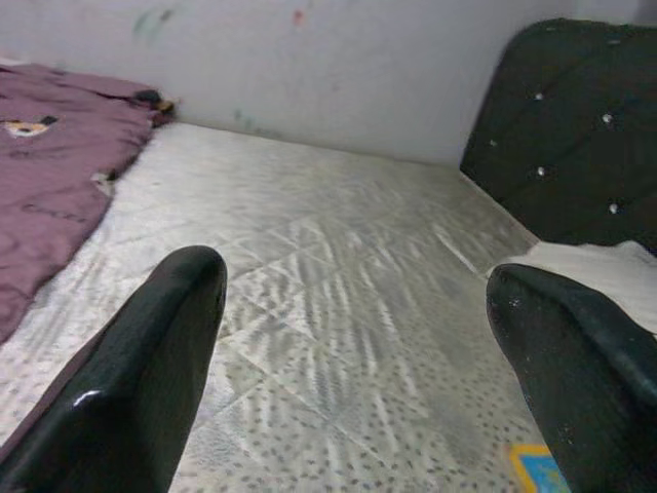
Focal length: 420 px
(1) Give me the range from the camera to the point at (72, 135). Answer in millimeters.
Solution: Looks like 1003 mm.
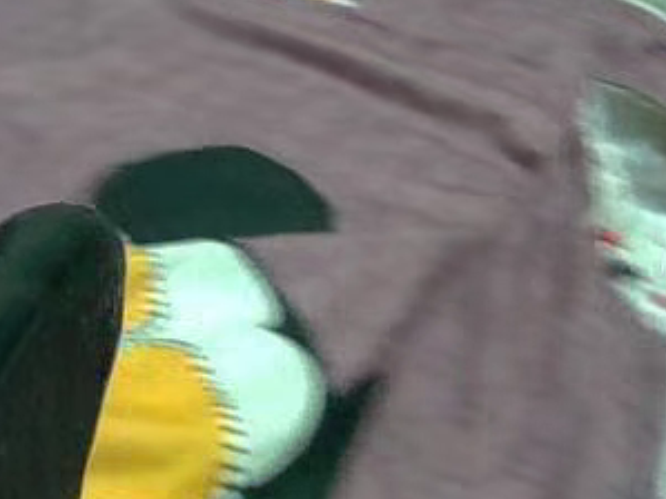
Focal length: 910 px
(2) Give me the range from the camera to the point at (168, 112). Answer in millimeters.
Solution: Looks like 465 mm.
